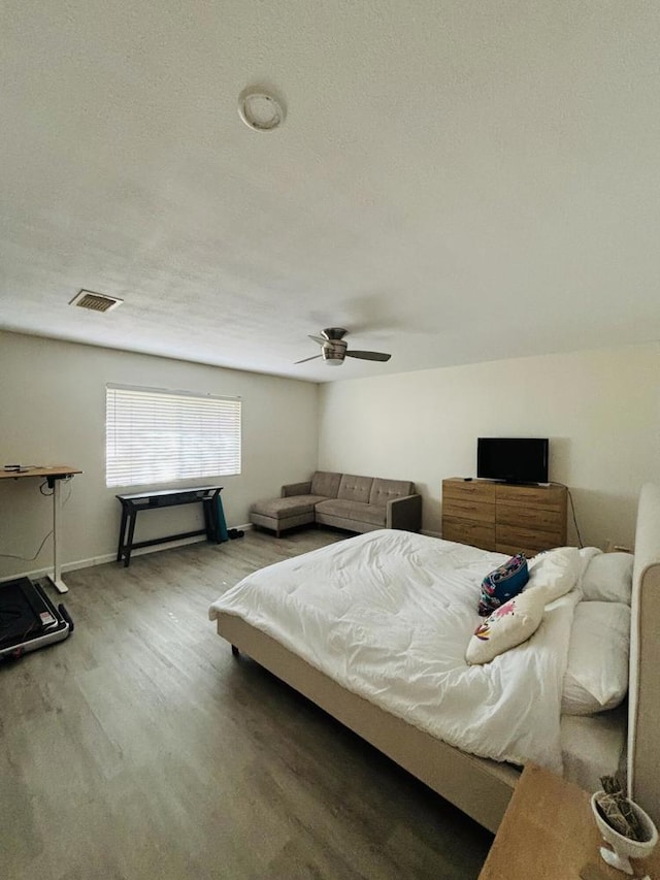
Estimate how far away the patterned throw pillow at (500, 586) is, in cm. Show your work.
Edges: (478, 603), (528, 566)
Physical size ≈ 35.0 cm
Apparent size = √((528 − 478)² + (603 − 566)²) = 62 px
Focal length ≈ 350 px
Distance = focal length × physical size ÷ apparent size = 350 × 35.0 ÷ 62 = 197.6 cm
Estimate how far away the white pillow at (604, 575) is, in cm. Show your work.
Edges: (607, 552), (607, 602)
Physical size ≈ 28.6 cm
Apparent size = 602 − 552 = 50 px
Distance = focal length × physical size ÷ apparent size = 350 × 28.6 ÷ 50 = 200.2 cm
